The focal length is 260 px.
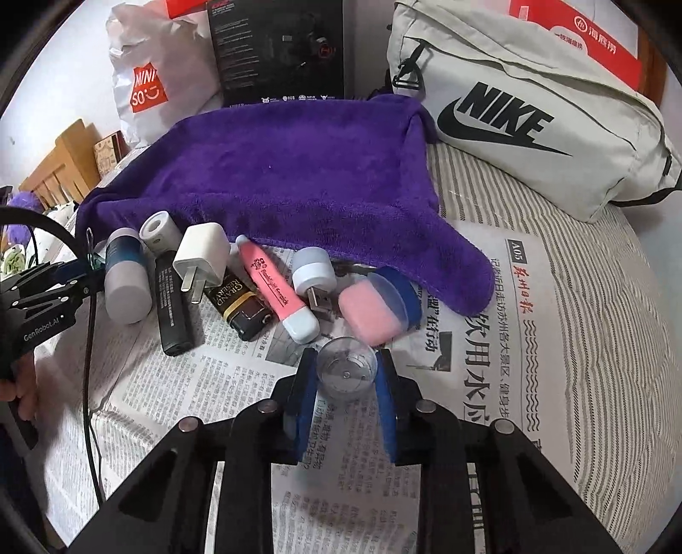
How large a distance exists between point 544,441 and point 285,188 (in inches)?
10.01

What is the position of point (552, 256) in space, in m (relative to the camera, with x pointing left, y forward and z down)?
(-0.169, 0.166, -0.027)

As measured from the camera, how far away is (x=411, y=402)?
0.077 meters

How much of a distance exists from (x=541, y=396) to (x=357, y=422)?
104 millimetres

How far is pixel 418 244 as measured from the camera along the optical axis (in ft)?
0.445

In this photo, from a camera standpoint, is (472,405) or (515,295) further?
(515,295)

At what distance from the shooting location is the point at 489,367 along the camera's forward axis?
121mm

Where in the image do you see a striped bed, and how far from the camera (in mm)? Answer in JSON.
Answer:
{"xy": [554, 238], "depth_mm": 178}

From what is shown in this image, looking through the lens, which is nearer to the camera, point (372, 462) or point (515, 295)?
point (372, 462)

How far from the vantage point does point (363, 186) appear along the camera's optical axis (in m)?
0.198

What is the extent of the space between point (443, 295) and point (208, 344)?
137mm

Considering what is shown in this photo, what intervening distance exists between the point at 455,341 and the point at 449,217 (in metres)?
0.101

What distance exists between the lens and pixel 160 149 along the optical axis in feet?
0.806

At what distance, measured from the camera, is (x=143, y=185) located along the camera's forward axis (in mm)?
227

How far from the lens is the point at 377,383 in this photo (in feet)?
0.356

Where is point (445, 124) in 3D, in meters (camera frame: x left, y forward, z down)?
(-0.107, 0.229, -0.179)

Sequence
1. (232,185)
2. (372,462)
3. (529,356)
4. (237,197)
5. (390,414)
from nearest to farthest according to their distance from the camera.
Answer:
(390,414)
(372,462)
(529,356)
(237,197)
(232,185)

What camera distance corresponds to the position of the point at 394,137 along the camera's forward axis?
0.784 ft
